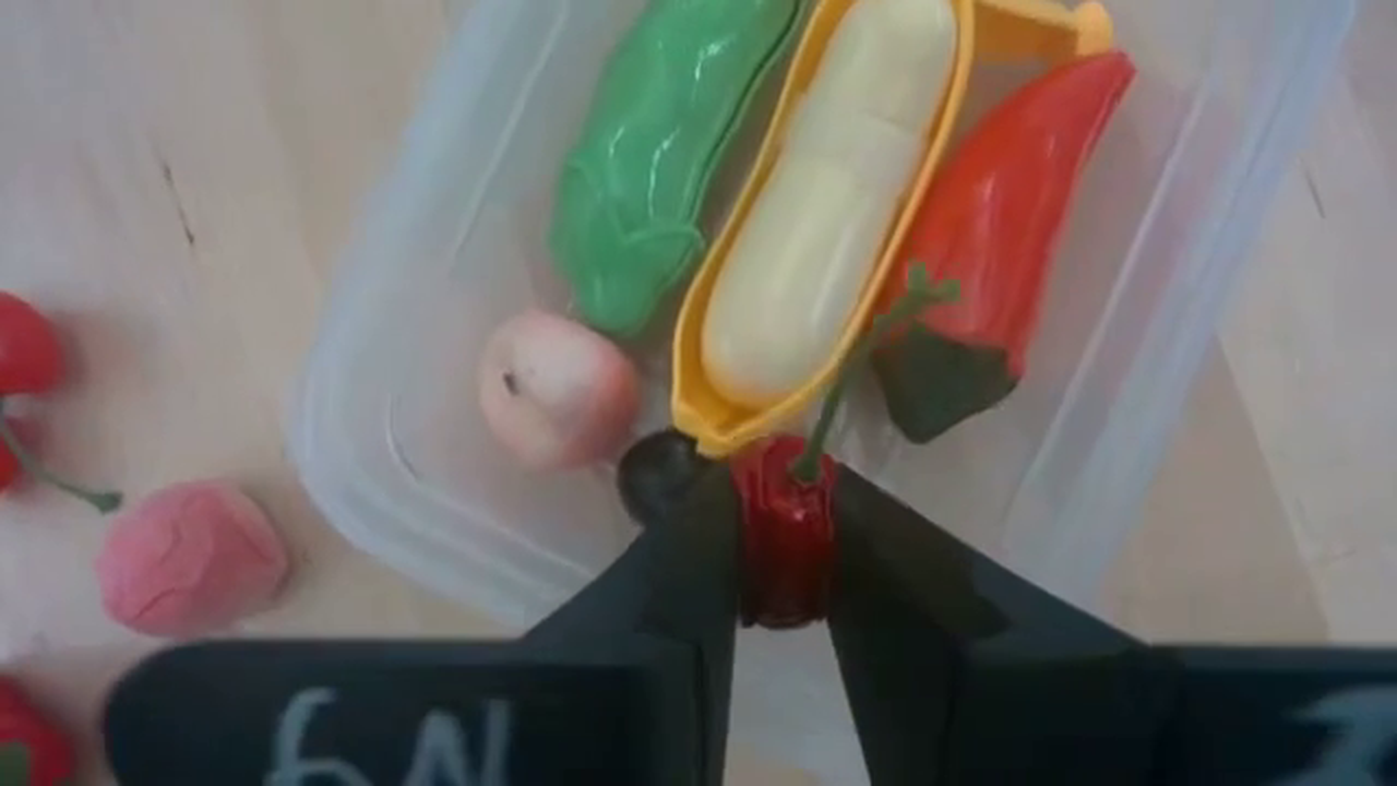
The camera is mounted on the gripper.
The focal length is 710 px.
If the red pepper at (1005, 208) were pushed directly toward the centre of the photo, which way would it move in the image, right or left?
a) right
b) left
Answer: b)
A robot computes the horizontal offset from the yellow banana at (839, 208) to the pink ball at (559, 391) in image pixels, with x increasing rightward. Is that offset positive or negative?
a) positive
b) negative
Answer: b)
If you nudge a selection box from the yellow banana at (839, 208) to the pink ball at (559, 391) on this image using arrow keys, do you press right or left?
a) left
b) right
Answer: a)
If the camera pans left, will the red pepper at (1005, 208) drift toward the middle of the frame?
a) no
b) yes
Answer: a)
